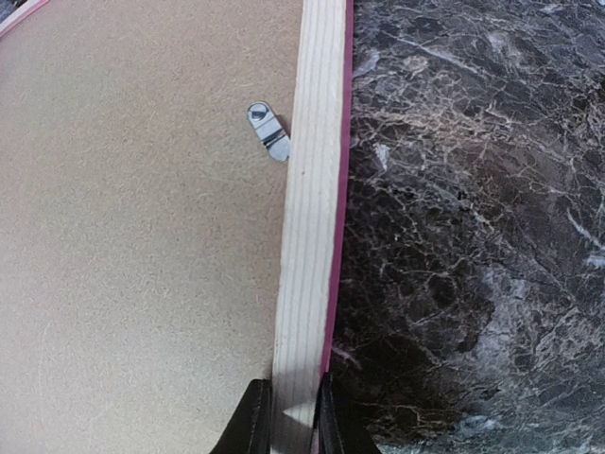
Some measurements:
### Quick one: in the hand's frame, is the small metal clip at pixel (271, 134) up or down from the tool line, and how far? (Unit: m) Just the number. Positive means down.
-0.070

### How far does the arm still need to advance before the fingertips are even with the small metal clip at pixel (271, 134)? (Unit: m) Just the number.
0.044

